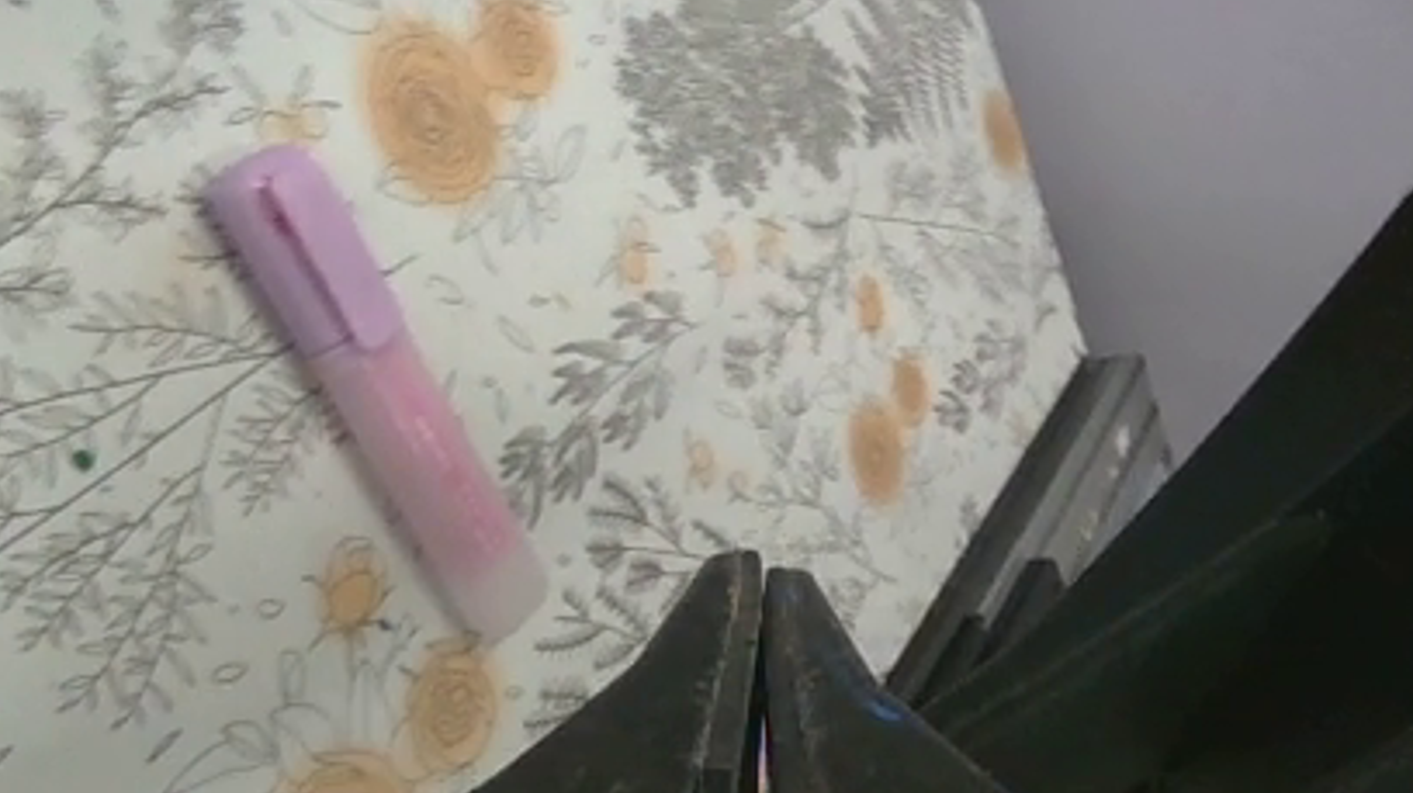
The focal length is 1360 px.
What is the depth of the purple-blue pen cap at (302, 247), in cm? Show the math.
Physical size ~ 4.3 cm
Edge pixels: (246, 159), (365, 346)
Size in pixels = sqrt((365 - 246)**2 + (346 - 159)**2) = 222 px
Depth = focal length * physical size / size in pixels = 1360 * 4.3 / 222 = 26.3 cm
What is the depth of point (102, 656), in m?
0.242
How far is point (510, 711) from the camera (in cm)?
32.5
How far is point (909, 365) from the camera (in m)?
0.526
